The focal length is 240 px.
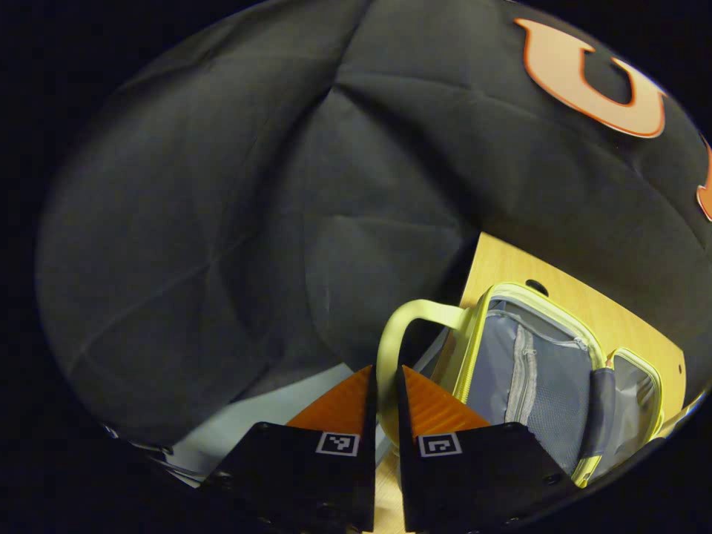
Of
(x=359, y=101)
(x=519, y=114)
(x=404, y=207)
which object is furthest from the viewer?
(x=404, y=207)

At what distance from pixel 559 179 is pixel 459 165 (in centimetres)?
19.6

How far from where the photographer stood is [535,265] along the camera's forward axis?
38.8 centimetres

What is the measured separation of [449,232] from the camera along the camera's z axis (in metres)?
0.485

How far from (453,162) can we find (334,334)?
1.793 ft

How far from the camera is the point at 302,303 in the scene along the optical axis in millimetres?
580

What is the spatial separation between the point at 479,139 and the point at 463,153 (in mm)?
45

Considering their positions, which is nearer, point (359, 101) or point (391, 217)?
point (359, 101)

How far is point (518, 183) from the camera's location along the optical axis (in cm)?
33.6

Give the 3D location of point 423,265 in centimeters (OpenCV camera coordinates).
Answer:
(15.7, -0.3, 54.1)

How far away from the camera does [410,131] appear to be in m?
0.359

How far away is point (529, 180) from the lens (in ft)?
1.044

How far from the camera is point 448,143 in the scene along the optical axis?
34.9 cm

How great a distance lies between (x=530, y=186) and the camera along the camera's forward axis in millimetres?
323

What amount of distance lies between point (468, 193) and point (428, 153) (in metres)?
0.119

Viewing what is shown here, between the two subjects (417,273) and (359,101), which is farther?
(417,273)

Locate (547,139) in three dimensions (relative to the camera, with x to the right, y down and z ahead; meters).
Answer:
(0.312, -0.253, 0.244)

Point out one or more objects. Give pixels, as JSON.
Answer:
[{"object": "lid", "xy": [525, 371]}, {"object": "suitcase handle", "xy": [395, 326]}]
